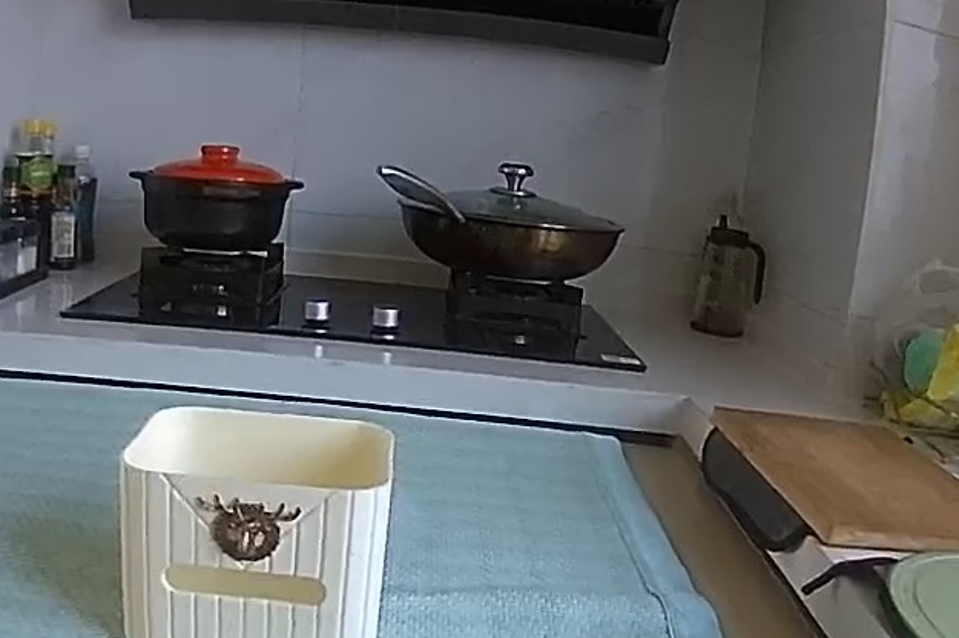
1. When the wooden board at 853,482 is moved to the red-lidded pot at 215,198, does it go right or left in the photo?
Left.
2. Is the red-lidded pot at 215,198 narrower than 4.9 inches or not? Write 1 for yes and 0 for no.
0
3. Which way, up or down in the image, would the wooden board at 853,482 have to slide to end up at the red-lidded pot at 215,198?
Up.
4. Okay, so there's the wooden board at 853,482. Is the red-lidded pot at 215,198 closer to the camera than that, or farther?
Farther.
